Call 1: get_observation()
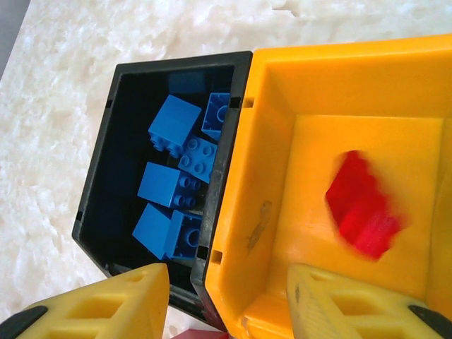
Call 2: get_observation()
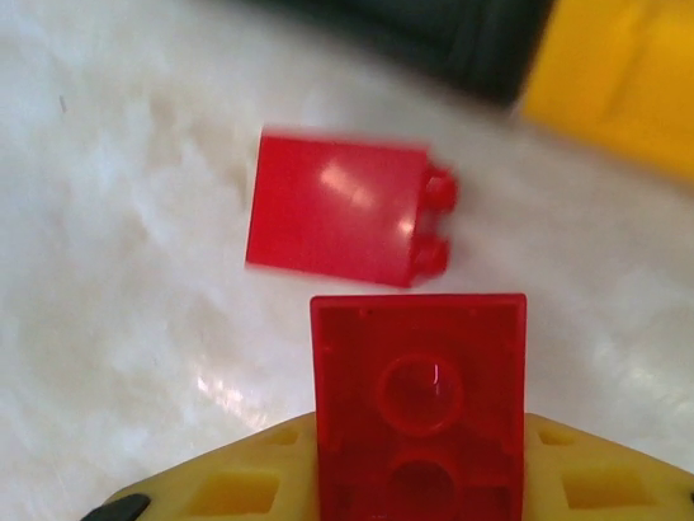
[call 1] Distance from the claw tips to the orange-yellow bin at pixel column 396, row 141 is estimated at 162 millimeters.
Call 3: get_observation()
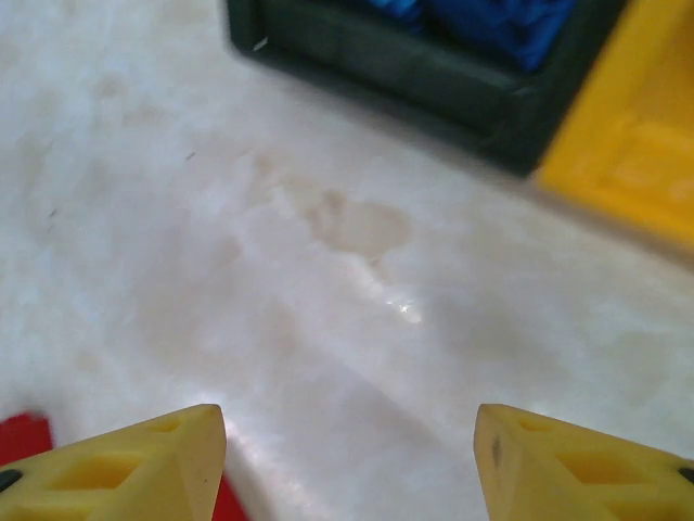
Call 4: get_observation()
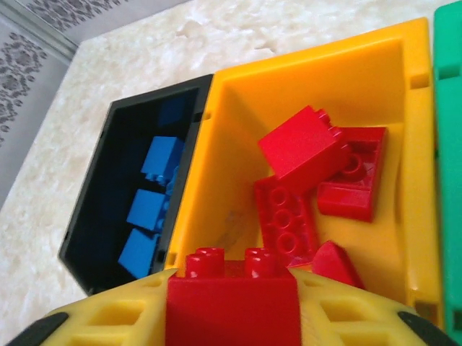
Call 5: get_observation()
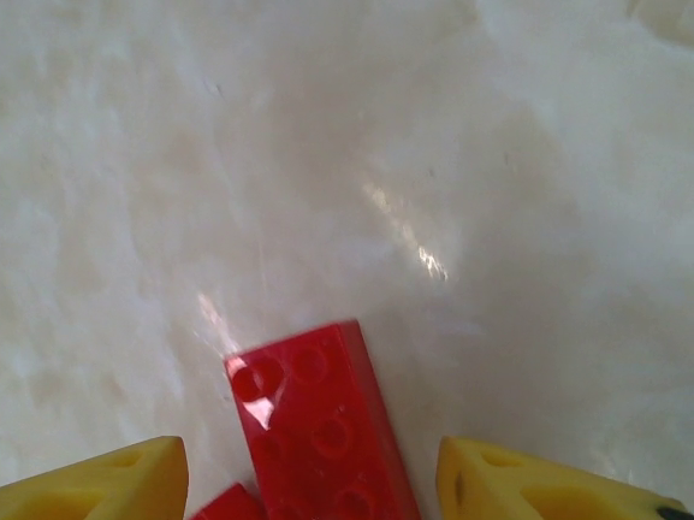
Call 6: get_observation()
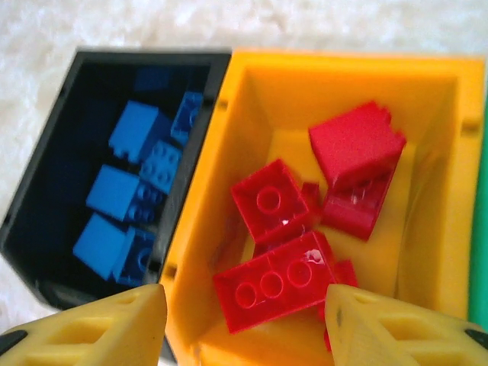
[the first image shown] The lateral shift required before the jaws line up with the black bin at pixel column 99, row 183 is 98 millimeters left.
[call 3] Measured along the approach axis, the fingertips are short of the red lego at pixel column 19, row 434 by 66 millimeters.
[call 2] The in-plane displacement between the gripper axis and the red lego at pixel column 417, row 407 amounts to 1 millimeter right and 21 millimeters up.
